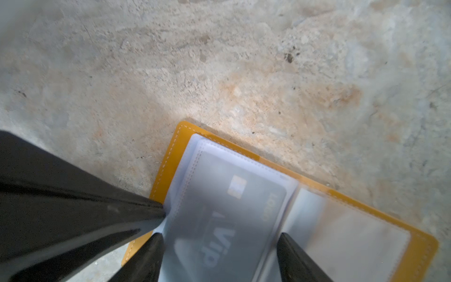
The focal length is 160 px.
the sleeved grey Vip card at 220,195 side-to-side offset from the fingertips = 3 mm to the right
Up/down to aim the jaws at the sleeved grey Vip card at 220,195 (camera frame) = Up
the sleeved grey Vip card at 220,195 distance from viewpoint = 97 mm
